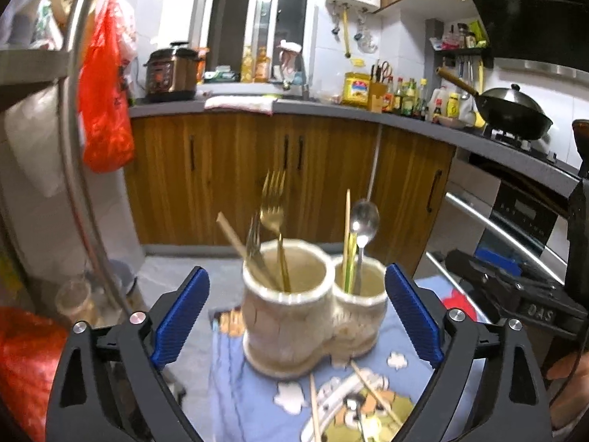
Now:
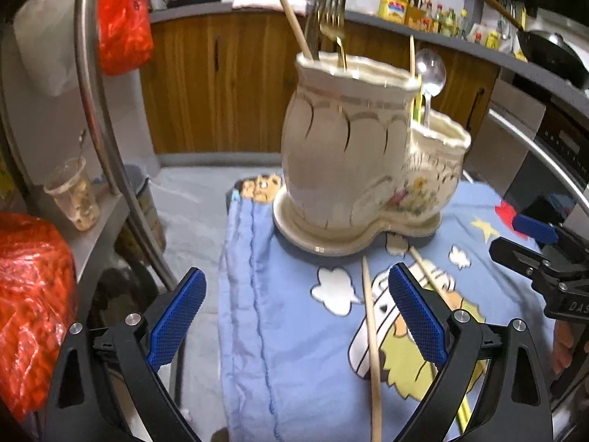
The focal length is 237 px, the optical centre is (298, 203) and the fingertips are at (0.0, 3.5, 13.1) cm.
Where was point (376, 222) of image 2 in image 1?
[319, 351]
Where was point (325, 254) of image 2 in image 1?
[281, 377]
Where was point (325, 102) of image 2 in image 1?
[262, 308]
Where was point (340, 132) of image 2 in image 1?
[274, 326]
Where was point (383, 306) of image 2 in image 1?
[326, 406]
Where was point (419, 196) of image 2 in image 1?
[347, 336]
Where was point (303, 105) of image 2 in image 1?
[251, 304]
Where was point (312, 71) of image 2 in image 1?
[251, 292]
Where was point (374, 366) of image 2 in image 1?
out of view
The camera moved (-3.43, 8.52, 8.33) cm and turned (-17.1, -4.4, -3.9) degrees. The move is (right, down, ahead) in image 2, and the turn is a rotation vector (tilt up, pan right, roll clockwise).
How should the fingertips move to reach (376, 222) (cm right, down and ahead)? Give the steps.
In image 1: (319, 351)
Lens distortion: large, but it has little effect on this depth
Without the rotation = (319, 351) rotated by (17.1, 4.4, 3.9) degrees = (327, 268)
Parallax in x = 327 − 376 = -49 px
Pixels from centre = 327 − 298 = 29 px
Depth = (focal length × move right − pixels from centre × move ahead) / parallax = (237 × (-3.43) − 29 × 8.33) / (-49) = (-812.91 − 241.57) / (-49) = -1054.48 / (-49) = 21.5 cm
Right of the camera ≈ 7.4 cm
Down from the camera ≈ 1.8 cm
From the fingertips = (right, down, depth) − fingertips = (7.4, 1.8, 21.5) − (0.0, 3.5, 13.1) = (7.4, -1.7, 8.4) cm
Would the fingertips close on that exact spot? no
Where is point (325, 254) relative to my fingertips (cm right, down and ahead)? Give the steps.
In image 1: (281, 377)
Lens distortion: too large to triangulate
Depth ≈ 18.5 cm
Right of the camera = (x − centre x) × depth / focal length = (325 − 298) × 18.5 / 237 = 2.1 cm
Down from the camera = (y − centre y) × depth / focal length = (254 − 203) × 18.5 / 237 = 4.0 cm
From the fingertips = (right, down, depth) − fingertips = (2.1, 4.0, 18.5) − (0.0, 3.5, 13.1) = (2.1, 0.5, 5.4) cm
Would the fingertips close on that exact spot? no
